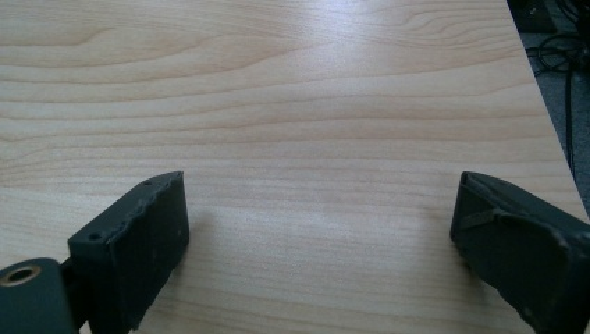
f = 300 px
viewer distance to the spot at pixel 84,297 (cm): 5.8
the spot at pixel 454,20 vs the spot at pixel 521,114 farther: spot at pixel 454,20
depth reading for the spot at pixel 103,153 (cm): 11.4
the spot at pixel 42,107 depth from viewpoint (cm): 12.4
nearer the camera, the spot at pixel 171,226 or the spot at pixel 231,112: spot at pixel 171,226
the spot at pixel 521,114 / the spot at pixel 42,107 distance (cm): 19.7
